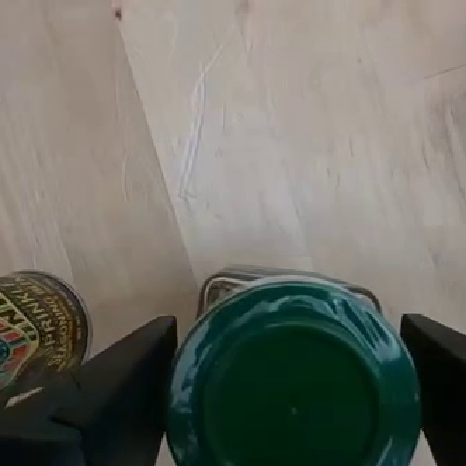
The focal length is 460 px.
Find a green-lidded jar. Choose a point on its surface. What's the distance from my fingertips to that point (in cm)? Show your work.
Where the fingertips would meet: pixel (290, 332), depth ≈ 10.9 cm
Green-lidded jar: pixel (292, 423), depth ≈ 7.4 cm
Ahead = object depth − fingertip depth = 7.4 − 10.9 = -3.5 cm
Right of the fingertips ≈ -0.3 cm
Down from the fingertips ≈ 0.9 cm
Straight-line distance = √(ahead² + right² + down²) = √((-3.5)² + (-0.3)² + 0.9²) = 3.6 cm
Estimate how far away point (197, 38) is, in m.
0.184
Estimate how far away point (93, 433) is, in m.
0.062
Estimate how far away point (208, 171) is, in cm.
18.4
